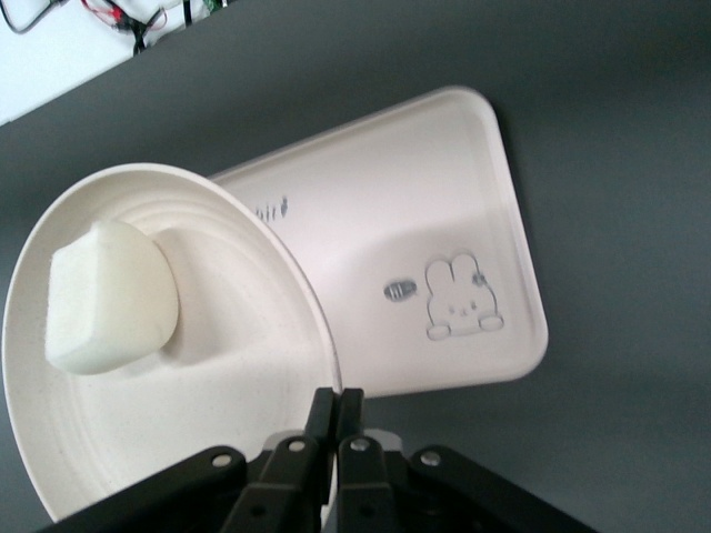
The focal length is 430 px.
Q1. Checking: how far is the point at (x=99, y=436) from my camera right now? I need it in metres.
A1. About 0.219 m

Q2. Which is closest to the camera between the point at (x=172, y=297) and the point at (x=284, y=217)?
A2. The point at (x=172, y=297)

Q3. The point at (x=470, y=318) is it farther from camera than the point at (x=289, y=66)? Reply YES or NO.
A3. NO

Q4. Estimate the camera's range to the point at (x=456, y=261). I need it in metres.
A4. About 0.325 m

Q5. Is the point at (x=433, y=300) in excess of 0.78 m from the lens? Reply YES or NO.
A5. NO

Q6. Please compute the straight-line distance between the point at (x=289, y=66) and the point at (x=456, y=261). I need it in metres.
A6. About 0.227 m

